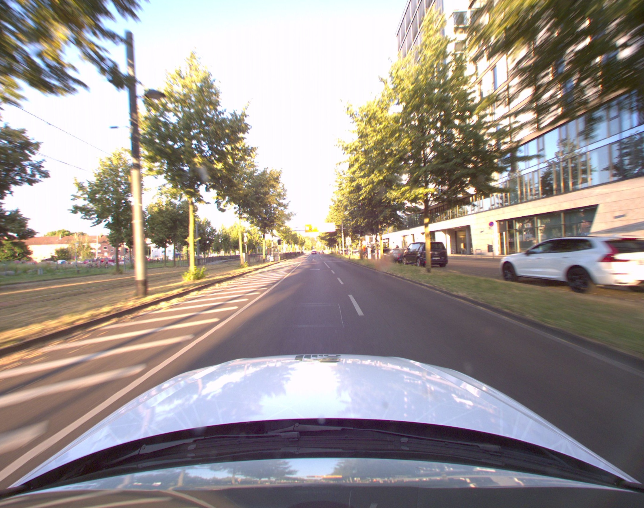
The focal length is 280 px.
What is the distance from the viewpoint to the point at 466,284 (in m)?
9.59

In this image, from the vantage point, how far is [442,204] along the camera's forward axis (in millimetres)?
14568

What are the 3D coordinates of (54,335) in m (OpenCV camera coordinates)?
(-4.90, 1.47, 5.01)

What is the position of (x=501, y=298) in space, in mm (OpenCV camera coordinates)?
(4294, 1052, 6885)

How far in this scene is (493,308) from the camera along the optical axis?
21.7 feet

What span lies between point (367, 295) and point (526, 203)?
2363 centimetres

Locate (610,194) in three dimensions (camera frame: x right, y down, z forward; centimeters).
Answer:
(1808, -368, 1807)

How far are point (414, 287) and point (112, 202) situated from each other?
23855mm

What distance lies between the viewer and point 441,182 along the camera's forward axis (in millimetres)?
13047

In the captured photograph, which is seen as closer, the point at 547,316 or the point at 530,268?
the point at 547,316

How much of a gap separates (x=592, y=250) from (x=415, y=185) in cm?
663

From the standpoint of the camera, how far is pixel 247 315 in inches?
257

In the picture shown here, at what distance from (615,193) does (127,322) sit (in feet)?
84.6

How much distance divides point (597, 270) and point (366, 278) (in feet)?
27.2

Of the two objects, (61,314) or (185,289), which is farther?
(185,289)

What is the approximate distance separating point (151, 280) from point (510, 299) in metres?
17.2

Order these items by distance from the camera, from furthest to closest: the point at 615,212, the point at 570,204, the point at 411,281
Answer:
the point at 570,204 > the point at 615,212 > the point at 411,281

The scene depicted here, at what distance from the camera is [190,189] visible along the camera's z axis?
38.9 feet

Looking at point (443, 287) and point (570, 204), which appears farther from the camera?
point (570, 204)

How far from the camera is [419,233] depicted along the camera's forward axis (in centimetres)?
5065

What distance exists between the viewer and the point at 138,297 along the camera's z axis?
345 inches

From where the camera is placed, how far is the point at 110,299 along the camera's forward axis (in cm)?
889

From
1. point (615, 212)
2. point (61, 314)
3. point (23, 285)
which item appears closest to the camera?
point (61, 314)
